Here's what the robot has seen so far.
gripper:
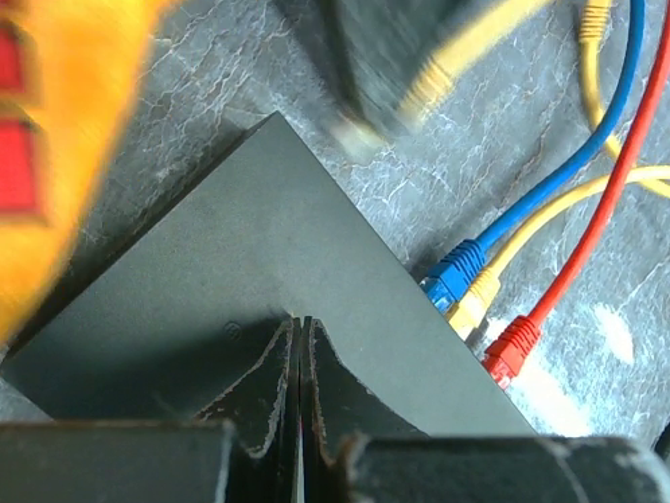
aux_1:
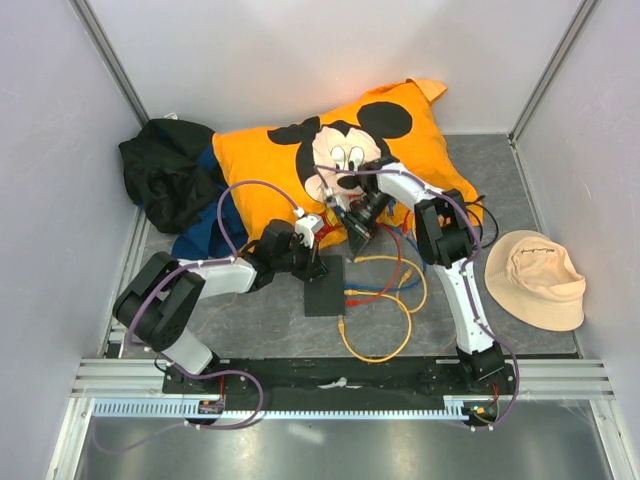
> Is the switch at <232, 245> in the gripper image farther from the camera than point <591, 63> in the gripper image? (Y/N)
N
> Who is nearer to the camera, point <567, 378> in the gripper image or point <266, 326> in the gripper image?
point <266, 326> in the gripper image
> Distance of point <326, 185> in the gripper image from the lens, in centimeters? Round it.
16
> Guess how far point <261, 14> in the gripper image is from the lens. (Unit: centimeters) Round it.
18
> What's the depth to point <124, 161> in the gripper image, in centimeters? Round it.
15
